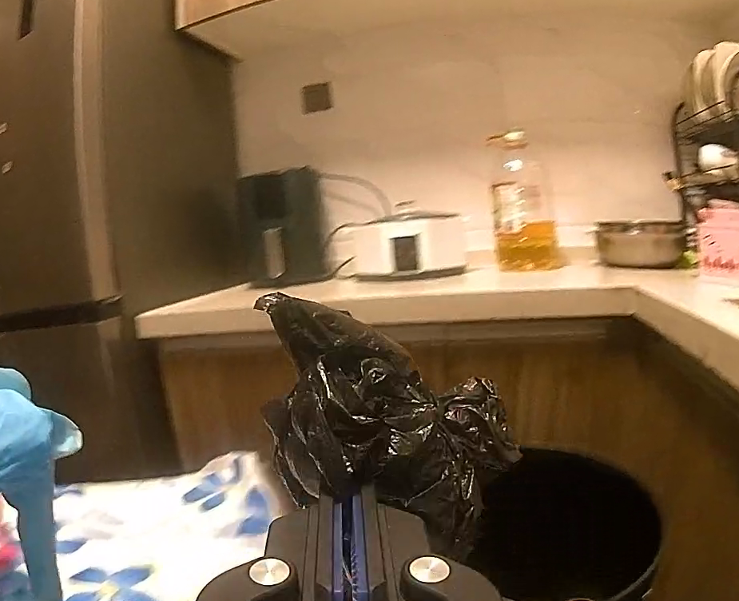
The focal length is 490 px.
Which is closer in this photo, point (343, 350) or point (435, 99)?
point (343, 350)

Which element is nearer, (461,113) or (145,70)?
(145,70)

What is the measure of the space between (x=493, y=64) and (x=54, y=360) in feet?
4.52

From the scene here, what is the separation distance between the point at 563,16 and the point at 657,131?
0.43 m

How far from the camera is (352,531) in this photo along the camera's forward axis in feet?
0.32

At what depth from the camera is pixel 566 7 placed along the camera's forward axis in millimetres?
1147

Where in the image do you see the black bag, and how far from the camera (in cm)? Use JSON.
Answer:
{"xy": [379, 423], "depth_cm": 12.1}

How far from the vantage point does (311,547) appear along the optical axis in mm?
88

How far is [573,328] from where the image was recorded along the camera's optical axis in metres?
0.82

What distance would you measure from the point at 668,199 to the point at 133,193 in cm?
141.3

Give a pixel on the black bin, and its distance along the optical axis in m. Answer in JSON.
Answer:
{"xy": [571, 535], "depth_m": 0.374}

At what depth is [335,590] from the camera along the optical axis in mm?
76

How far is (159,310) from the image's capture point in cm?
106.9

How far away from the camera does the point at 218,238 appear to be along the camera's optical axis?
1359mm

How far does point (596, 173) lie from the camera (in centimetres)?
127.3

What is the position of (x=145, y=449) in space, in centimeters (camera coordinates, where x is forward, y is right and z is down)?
(96.4, -48.8, 31.8)

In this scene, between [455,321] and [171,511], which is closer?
[171,511]

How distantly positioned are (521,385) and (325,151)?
92.9cm

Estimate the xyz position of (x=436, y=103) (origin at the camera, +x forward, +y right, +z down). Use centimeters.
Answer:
(134.8, 19.7, -57.3)
